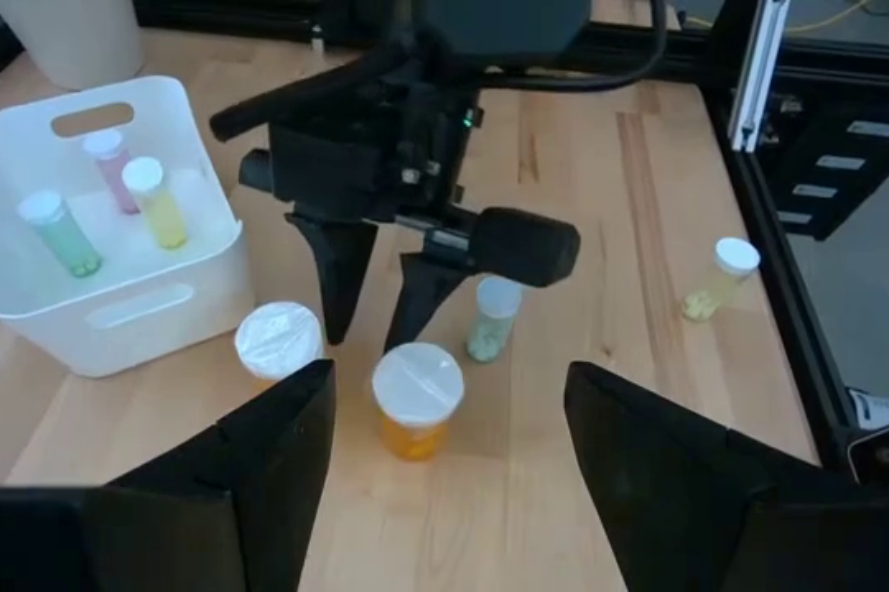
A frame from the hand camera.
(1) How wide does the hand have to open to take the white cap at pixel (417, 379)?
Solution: 45 mm
